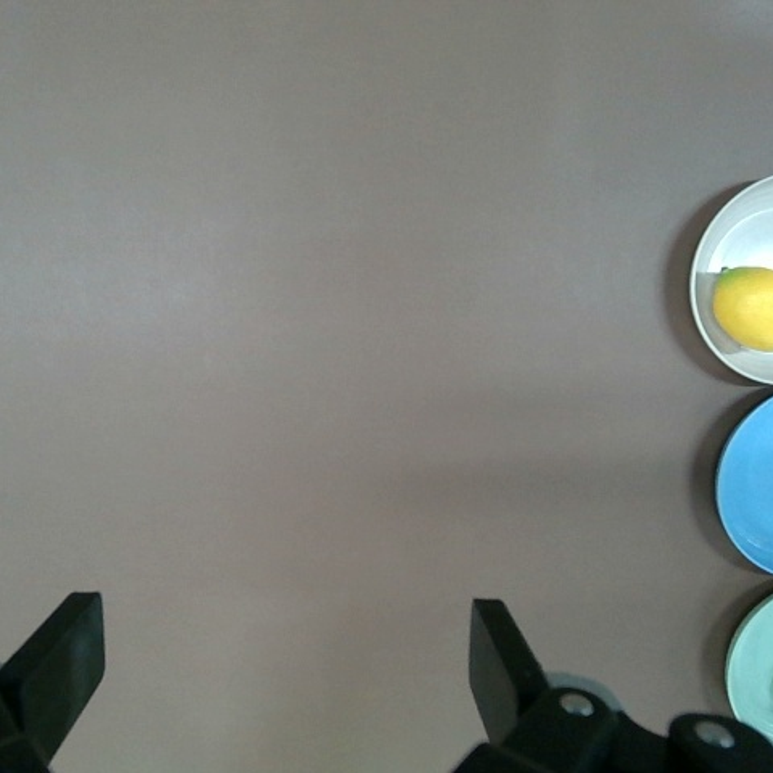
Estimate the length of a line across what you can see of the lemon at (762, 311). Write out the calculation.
Physical size ≈ 7.3 cm
Opposite edges: (762, 268), (762, 350)
Size in pixels = 350 - 268 = 82 px
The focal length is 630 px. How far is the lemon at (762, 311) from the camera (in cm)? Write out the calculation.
Depth = focal length × physical size / size in pixels = 630 × 7.3 / 82 = 56.1 cm
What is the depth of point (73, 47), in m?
0.57
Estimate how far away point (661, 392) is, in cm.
60.8
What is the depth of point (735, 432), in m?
0.59
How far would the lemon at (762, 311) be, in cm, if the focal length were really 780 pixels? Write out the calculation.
Depth = focal length × physical size / size in pixels = 780 × 7.3 / 82 = 69.4 cm
